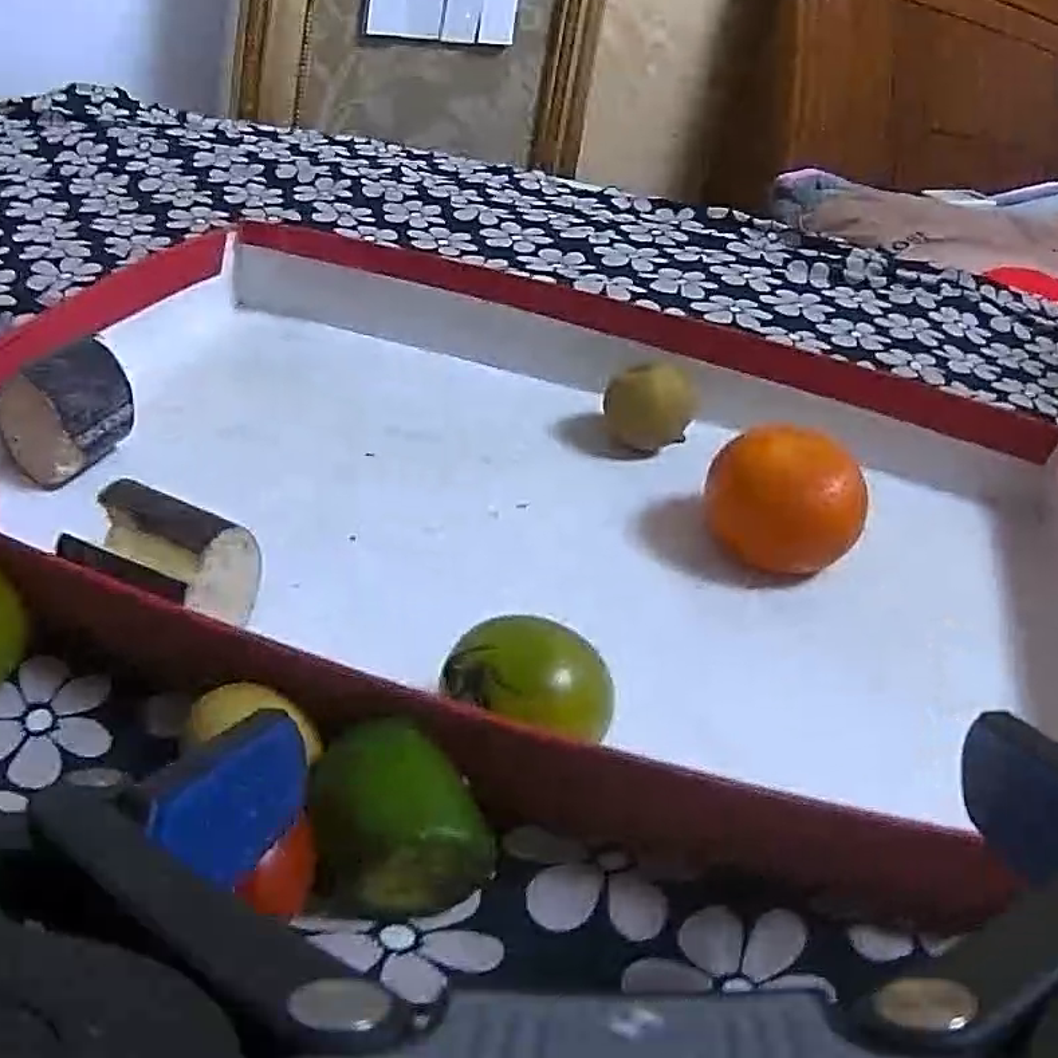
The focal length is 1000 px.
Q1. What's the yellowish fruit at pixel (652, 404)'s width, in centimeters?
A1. 3

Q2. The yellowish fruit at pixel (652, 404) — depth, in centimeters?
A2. 31

